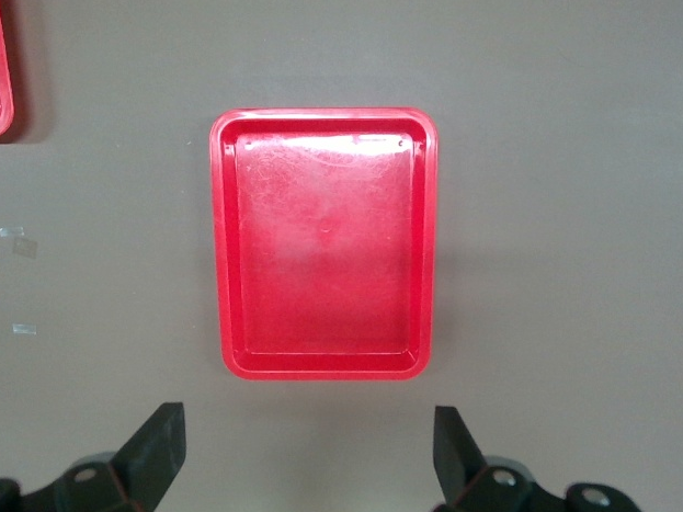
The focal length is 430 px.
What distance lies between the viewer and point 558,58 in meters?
0.50

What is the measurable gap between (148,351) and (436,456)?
52.3 centimetres

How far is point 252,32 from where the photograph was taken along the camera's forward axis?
1.637ft

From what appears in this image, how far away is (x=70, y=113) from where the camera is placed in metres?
0.52

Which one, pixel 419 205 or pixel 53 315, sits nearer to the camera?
pixel 419 205

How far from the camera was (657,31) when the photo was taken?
492 mm

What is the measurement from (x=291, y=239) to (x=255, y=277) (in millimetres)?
68

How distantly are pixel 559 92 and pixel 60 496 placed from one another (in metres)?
0.58

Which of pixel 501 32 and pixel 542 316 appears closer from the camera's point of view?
pixel 501 32

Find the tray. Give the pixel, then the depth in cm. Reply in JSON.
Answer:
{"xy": [322, 243], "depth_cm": 54.0}

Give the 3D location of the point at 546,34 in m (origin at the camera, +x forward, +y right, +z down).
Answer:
(0.494, 0.240, -0.259)

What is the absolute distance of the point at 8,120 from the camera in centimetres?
48.8

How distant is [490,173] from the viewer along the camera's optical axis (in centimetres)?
52.2

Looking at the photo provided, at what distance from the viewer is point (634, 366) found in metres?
0.56

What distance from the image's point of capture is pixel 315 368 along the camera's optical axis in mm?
543

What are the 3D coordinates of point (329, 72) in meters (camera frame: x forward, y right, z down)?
(0.505, -0.014, -0.218)

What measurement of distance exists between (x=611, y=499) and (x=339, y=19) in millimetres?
524
